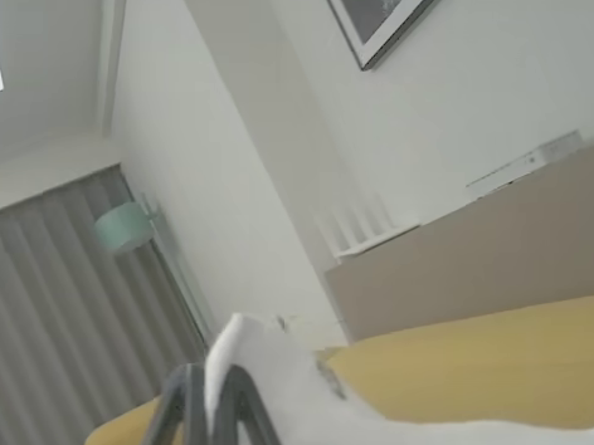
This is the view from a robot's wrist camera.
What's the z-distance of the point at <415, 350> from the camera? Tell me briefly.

The depth of the point at <415, 350> is 125.1 cm.

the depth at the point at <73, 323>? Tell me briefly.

The estimated depth of the point at <73, 323> from the camera is 352.8 cm.

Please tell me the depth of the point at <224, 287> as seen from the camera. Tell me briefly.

Along the camera's viewing axis, the point at <224, 287> is 294.5 cm out.

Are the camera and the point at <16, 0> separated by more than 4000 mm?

No.

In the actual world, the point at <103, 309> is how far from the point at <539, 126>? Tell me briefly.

As the crow flies, the point at <103, 309> to the point at <539, 126> is 281.4 cm.

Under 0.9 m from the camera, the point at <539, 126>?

No.

